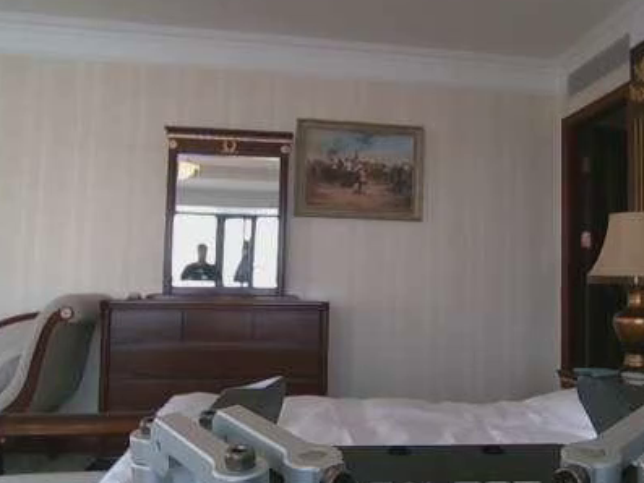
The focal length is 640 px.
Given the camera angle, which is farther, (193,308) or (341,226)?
(341,226)

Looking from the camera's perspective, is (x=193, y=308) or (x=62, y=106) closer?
(x=193, y=308)

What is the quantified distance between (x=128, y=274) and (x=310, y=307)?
44.38 inches

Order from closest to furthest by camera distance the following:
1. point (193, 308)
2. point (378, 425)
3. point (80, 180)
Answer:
point (378, 425)
point (193, 308)
point (80, 180)

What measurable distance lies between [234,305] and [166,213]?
791mm

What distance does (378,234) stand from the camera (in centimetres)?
395.6

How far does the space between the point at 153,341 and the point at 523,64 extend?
112.30 inches

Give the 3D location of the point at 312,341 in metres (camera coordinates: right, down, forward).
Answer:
(-0.043, 0.529, 3.418)

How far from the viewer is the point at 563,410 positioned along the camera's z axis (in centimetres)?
169.3

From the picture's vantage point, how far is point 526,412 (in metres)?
1.83

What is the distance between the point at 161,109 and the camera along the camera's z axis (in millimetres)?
3915

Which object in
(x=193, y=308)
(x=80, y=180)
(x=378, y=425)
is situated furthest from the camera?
(x=80, y=180)

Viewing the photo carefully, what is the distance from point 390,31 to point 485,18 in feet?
1.88

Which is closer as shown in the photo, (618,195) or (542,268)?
(618,195)

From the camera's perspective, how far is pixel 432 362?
391.9 cm

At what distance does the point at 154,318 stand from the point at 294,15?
5.958 ft

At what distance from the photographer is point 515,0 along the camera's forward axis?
10.771ft

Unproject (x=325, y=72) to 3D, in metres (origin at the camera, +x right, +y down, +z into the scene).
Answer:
(0.029, -1.057, 4.011)

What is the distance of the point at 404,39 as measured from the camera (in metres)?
3.87

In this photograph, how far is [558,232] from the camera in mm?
4040

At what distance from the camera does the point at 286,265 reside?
153.50 inches

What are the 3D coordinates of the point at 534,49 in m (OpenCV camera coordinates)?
(1.354, -1.227, 3.938)

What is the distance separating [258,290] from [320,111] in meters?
1.17
